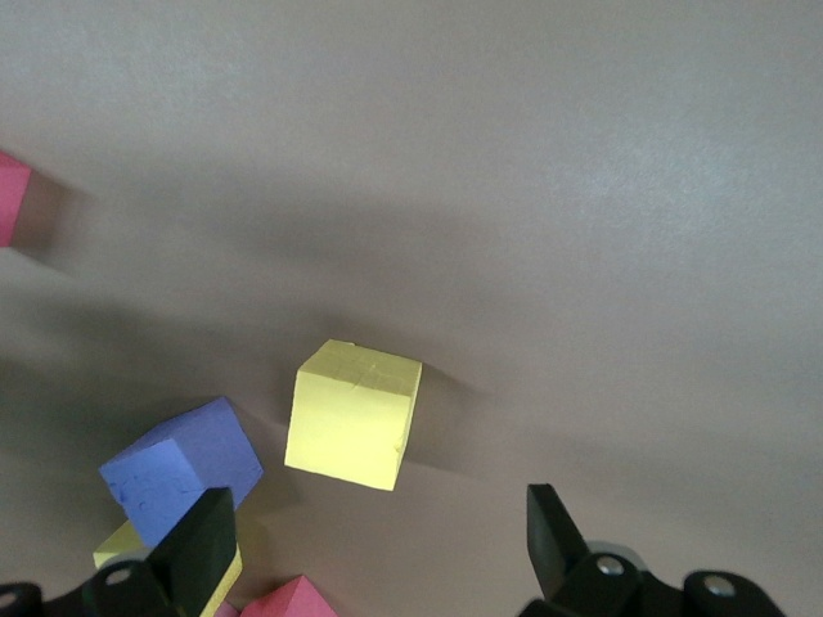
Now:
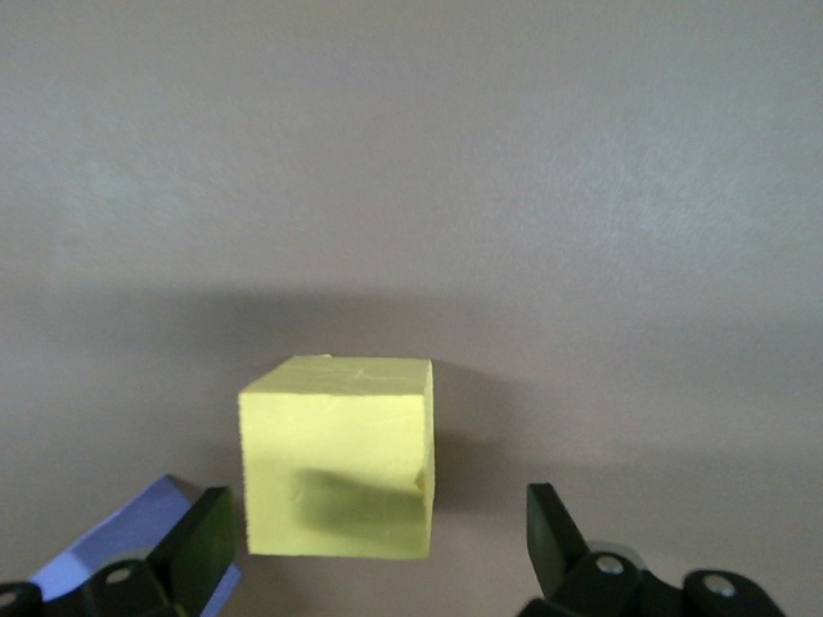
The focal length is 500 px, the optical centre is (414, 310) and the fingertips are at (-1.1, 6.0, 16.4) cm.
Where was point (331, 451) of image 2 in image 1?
[346, 417]
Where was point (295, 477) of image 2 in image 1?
[320, 428]
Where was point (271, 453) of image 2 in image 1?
[310, 410]
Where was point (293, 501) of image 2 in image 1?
[316, 442]
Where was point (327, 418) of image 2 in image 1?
[348, 397]
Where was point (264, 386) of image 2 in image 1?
[312, 367]
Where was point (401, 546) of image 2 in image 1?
[377, 480]
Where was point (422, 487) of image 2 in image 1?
[398, 451]
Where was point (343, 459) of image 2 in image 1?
[353, 424]
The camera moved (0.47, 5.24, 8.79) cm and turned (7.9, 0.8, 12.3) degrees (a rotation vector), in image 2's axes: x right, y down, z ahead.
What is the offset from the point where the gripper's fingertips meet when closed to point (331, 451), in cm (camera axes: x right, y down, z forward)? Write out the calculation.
In image 1: (346, 417)
Lens distortion: small
With the camera's turn undone = (346, 417) rotated by (-7.9, -0.8, -12.3) degrees = (369, 505)
Parallax in y = 505 − 451 = 54 px
Pixels from centre = 505 − 310 = 195 px
Depth = (focal length × move down − pixels from centre × move ahead) / parallax = (500 × 5.24 − 195 × 8.79) / 54 = (2620 − 1714.05) / 54 = 905.95 / 54 = 16.8 cm
Right of the camera = (x − centre x) × depth / focal length = (331 − 414) × 16.8 / 500 = -2.8 cm
Down from the camera = (y − centre y) × depth / focal length = (451 − 310) × 16.8 / 500 = 4.7 cm
Offset = (right, down, depth) − fingertips = (-2.8, 4.7, 16.8) − (-1.1, 6.0, 16.4) = (-1.7, -1.3, 0.4) cm
If I closed now, would that point be between the fingertips? maybe
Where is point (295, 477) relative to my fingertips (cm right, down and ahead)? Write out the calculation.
In image 1: (320, 428)
Lens distortion: small
With the camera's turn undone = (320, 428) rotated by (-7.9, -0.8, -12.3) degrees = (345, 523)
Parallax in x = 345 − 295 = 50 px
Pixels from centre = 345 − 414 = -69 px
Depth = (focal length × move right − pixels from centre × move ahead) / parallax = (500 × 0.47 − (-69) × 8.79) / 50 = (235 − (-606.51)) / 50 = 841.51 / 50 = 16.8 cm
Right of the camera = (x − centre x) × depth / focal length = (295 − 414) × 16.8 / 500 = -4.0 cm
Down from the camera = (y − centre y) × depth / focal length = (477 − 310) × 16.8 / 500 = 5.6 cm
Offset = (right, down, depth) − fingertips = (-4.0, 5.6, 16.8) − (-1.1, 6.0, 16.4) = (-2.9, -0.4, 0.4) cm
If I closed now, would that point be between the fingertips? maybe
